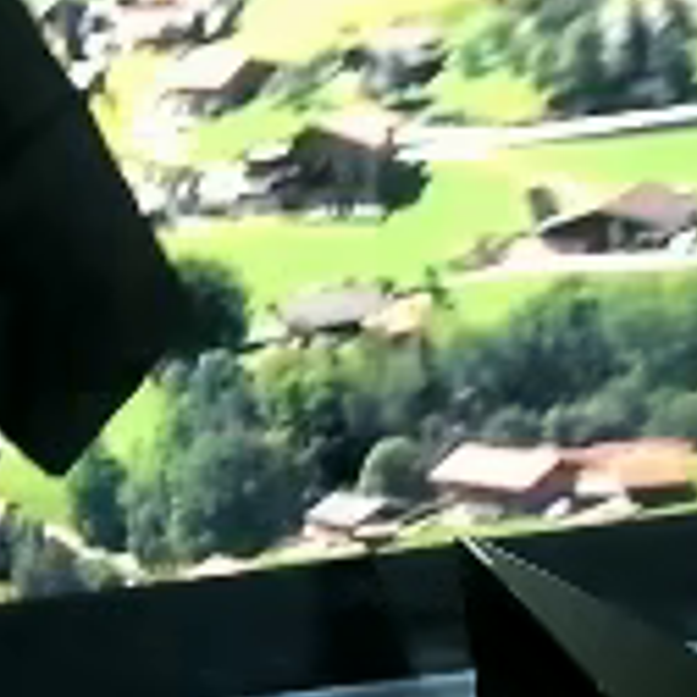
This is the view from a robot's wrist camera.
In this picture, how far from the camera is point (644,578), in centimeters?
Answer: 38.5 centimeters from the camera.
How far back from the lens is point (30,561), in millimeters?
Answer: The depth is 375 millimeters.
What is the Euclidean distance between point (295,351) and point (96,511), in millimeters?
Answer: About 77 millimeters, straight-line.
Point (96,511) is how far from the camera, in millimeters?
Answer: Looks like 374 millimeters.
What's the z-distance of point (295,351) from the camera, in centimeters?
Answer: The camera is 37.2 centimeters from point (295,351).
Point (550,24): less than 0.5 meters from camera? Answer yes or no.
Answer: Yes
